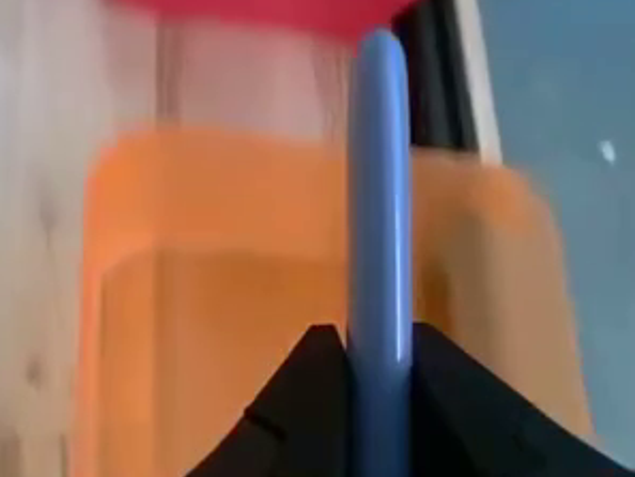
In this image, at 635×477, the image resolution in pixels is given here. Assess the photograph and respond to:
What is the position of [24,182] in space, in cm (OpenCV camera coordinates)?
(-9.0, -1.7, 21.0)

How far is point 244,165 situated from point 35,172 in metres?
0.079

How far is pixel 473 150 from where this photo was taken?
10.29 inches

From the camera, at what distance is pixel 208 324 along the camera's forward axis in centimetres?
21.7

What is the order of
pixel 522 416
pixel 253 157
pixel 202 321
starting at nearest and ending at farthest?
1. pixel 522 416
2. pixel 253 157
3. pixel 202 321

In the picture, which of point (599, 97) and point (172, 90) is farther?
point (599, 97)

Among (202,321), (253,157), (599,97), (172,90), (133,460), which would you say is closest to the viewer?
(253,157)

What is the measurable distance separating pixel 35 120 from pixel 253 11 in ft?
0.277

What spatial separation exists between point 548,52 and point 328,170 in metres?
1.542

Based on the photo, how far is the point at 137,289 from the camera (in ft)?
0.696

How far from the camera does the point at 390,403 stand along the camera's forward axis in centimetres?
8.3

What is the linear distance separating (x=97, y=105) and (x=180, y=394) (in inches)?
3.85

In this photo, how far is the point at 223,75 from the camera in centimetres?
24.8

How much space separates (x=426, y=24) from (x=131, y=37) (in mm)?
110

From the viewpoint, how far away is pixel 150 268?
0.216m

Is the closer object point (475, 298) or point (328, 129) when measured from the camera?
point (475, 298)

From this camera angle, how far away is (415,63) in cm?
26.2

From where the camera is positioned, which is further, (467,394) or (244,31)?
(244,31)

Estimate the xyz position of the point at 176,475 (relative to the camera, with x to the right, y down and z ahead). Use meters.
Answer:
(-0.041, 0.069, 0.200)

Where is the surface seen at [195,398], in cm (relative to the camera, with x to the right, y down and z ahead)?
(-3.7, 4.8, 20.9)

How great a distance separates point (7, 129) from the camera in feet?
0.700

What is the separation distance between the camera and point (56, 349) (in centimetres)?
19.9

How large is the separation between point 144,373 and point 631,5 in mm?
1862
